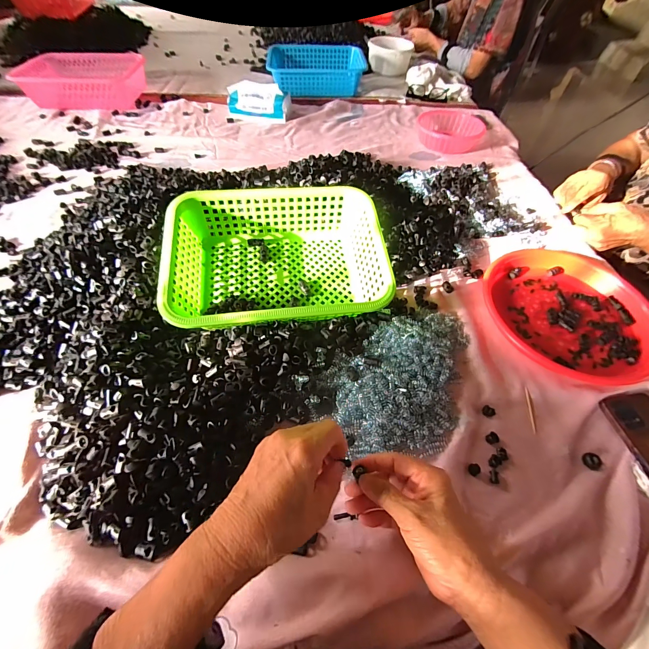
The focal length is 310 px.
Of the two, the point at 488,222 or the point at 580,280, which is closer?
the point at 580,280

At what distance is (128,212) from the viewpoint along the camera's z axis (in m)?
0.476

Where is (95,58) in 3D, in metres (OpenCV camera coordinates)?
(-0.710, -0.826, 0.948)

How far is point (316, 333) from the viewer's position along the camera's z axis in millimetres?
425

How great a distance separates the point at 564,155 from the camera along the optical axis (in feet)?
2.687

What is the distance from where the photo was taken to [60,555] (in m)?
0.287

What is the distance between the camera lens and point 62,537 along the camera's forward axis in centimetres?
30.2

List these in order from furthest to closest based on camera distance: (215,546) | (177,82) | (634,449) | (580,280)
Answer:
(177,82) → (580,280) → (634,449) → (215,546)

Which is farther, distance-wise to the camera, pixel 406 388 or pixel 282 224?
pixel 282 224

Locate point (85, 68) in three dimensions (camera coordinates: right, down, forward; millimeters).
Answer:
(-738, -790, 944)

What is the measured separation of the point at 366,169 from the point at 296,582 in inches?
26.93

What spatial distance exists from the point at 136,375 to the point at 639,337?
0.725 m

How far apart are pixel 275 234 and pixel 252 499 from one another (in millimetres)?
408

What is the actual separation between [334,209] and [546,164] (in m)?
0.752

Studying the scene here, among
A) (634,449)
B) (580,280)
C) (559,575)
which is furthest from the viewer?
(580,280)

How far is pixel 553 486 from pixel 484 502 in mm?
90

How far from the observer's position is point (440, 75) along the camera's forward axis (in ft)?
3.447

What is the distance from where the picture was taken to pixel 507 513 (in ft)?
1.101

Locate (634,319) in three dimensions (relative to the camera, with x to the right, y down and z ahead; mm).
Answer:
(491, -7, 484)

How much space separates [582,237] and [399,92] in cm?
76.1

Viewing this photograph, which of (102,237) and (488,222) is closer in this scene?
(102,237)

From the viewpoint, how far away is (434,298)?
1.664 ft

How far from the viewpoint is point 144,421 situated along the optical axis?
33.3cm
